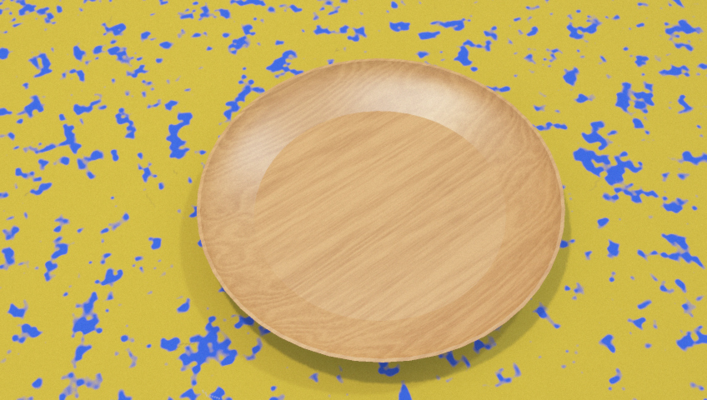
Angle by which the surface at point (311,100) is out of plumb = 65°
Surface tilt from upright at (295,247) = 90°
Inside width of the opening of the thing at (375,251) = 14 centimetres
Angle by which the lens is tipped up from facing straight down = 34°
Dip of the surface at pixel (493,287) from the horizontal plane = 23°
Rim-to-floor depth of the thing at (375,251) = 1 centimetre
